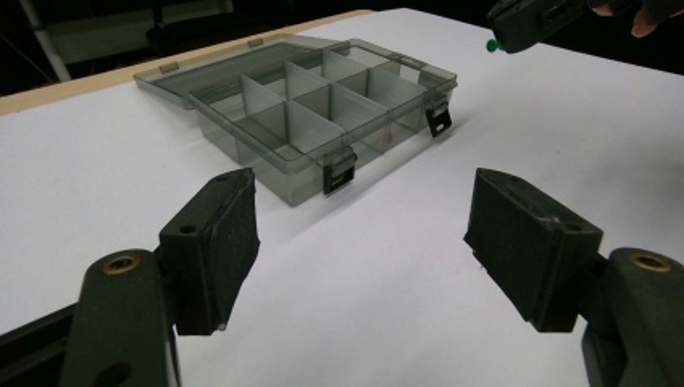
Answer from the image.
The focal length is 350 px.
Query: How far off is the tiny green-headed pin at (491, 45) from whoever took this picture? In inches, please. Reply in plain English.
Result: About 7.9 inches from the camera.
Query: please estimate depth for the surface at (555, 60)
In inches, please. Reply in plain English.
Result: It's roughly 18.6 inches from the lens.
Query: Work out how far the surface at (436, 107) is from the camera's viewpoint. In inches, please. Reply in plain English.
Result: Roughly 11.7 inches.
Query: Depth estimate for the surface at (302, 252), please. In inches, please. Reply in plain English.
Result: 8.3 inches from the camera.
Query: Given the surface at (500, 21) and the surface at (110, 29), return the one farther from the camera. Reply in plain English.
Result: The farther one is the surface at (110, 29).
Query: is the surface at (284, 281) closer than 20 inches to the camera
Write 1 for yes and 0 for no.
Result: 1
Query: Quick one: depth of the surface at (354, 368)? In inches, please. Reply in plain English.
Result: I'd say 6.4 inches.
